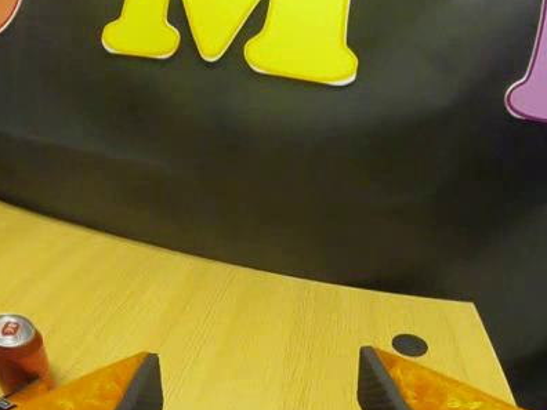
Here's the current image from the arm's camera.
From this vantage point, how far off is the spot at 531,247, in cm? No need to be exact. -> approx. 64 cm
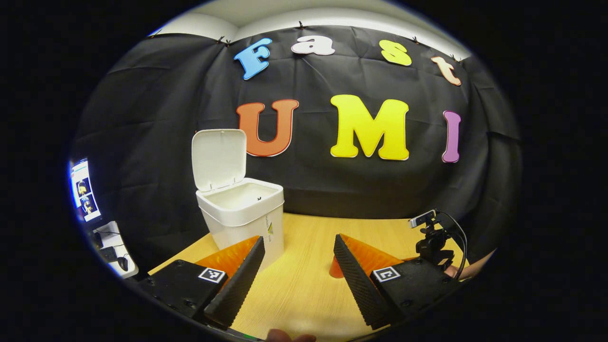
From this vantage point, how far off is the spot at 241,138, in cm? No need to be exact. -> approx. 46 cm
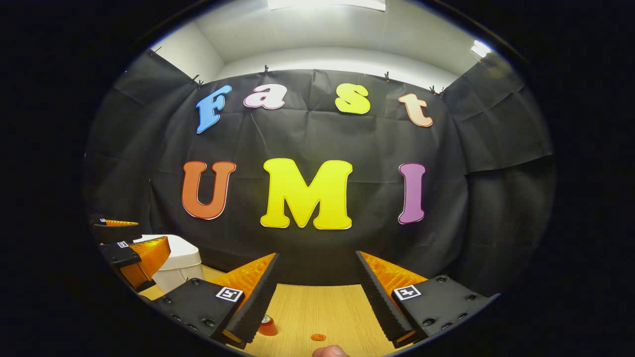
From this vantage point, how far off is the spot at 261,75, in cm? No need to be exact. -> approx. 70 cm
